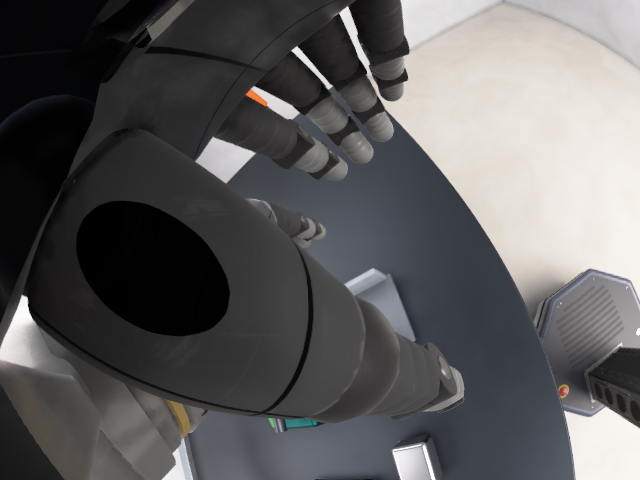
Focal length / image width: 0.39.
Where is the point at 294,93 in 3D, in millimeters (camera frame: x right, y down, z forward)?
(-9, -53, 80)

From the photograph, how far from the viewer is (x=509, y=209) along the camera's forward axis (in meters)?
0.95

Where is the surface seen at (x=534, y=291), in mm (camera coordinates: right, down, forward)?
(925, 222, 778)

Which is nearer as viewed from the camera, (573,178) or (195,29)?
(195,29)

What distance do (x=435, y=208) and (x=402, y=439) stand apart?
1.363ft

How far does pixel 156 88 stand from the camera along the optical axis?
0.062 ft

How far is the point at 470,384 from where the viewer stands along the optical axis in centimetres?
28.5

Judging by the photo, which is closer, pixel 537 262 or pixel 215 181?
pixel 215 181

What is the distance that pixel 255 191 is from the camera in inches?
33.00

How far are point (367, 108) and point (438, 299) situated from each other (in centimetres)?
35.4

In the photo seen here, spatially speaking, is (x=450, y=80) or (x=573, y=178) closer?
(x=573, y=178)

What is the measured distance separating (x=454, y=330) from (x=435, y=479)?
245 millimetres

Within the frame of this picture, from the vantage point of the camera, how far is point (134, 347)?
0.01m

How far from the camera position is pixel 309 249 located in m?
0.58

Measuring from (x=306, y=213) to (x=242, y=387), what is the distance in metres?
0.62

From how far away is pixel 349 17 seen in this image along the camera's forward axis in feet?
4.72

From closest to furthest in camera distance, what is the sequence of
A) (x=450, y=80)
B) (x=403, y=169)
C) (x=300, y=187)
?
(x=403, y=169) → (x=300, y=187) → (x=450, y=80)

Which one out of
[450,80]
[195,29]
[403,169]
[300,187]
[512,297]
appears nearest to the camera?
[195,29]

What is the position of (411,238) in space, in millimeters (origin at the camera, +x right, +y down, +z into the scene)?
(168, -3, 436)

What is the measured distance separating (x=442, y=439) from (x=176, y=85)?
465mm

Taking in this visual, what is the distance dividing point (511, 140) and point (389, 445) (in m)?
1.48

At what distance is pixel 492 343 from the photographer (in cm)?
28.8

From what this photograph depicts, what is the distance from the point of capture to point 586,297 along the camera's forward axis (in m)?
0.47
